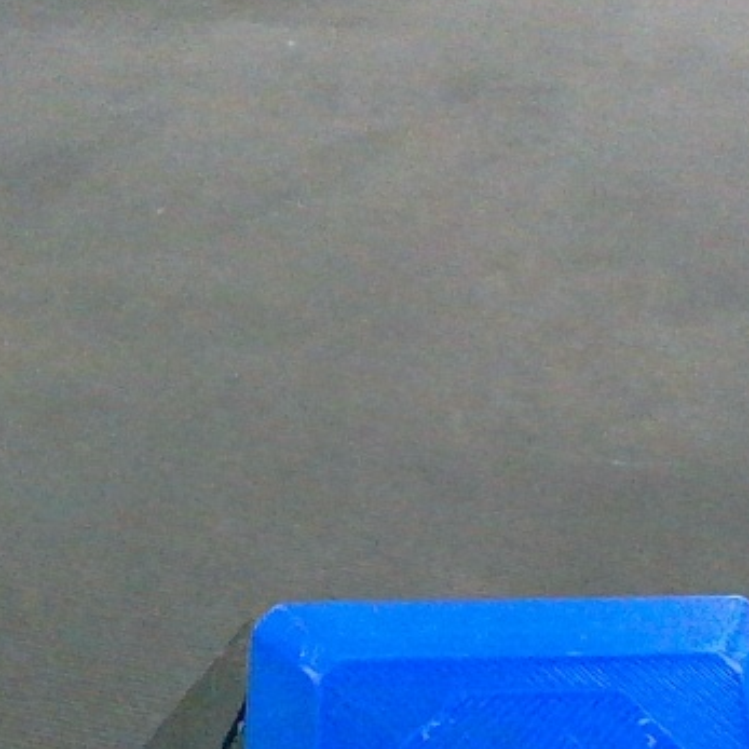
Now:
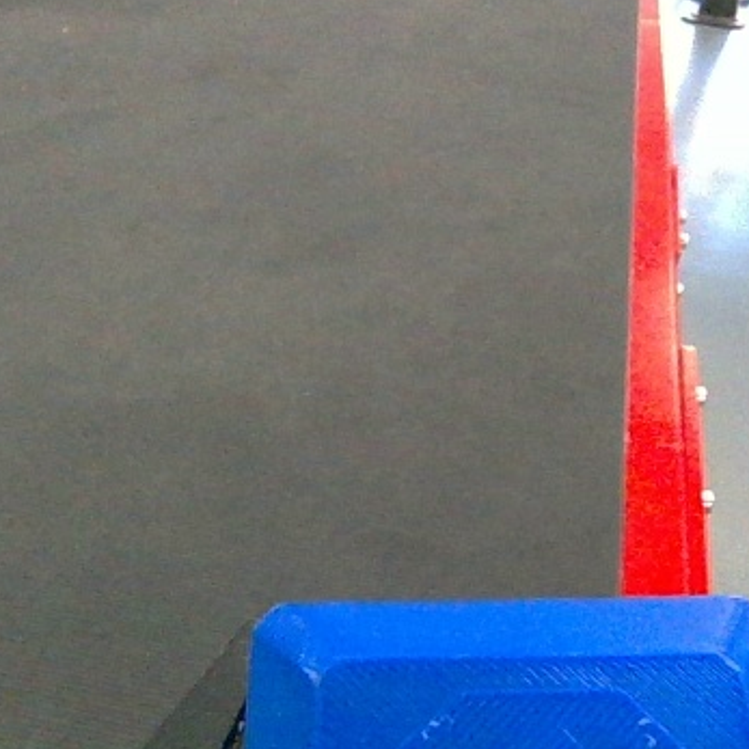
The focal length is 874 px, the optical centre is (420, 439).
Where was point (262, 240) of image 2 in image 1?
[647, 279]
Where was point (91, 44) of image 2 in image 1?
[328, 58]
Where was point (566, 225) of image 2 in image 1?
out of view
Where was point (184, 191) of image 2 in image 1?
[527, 221]
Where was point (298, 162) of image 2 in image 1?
[625, 191]
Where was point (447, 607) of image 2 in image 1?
on the gripper
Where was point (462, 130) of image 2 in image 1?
out of view
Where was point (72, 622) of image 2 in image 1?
hidden
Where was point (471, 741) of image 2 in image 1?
moved
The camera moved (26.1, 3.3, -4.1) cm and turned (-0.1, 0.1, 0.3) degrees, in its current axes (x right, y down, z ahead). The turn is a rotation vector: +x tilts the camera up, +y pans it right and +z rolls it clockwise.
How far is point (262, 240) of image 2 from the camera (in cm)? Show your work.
Same point in image 1: (647, 279)
Lens distortion: small
With the camera's turn undone = (647, 279) rotated by (0.1, -0.1, -0.3) degrees = (645, 276)
Shift in x = 645 - 262 = 383 px
Pixels from centre = 645 - 420 = 225 px
Depth = (focal length * move right - pixels from centre * move ahead) / shift = (874 * 26.1 - 225 * (-4.1)) / 383 = (22811.4 - (-922.5)) / 383 = 23733.9 / 383 = 62.0 cm
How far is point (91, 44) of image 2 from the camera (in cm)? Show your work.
Same point in image 1: (328, 58)
Lens distortion: small
With the camera's turn undone = (328, 58) rotated by (0.1, -0.1, -0.3) degrees = (324, 57)
Shift in x = 324 - 91 = 233 px
Pixels from centre = 324 - 420 = -96 px
Depth = (focal length * move right - pixels from centre * move ahead) / shift = (874 * 26.1 - (-96) * (-4.1)) / 233 = (22811.4 - 393.6) / 233 = 22417.8 / 233 = 96.2 cm
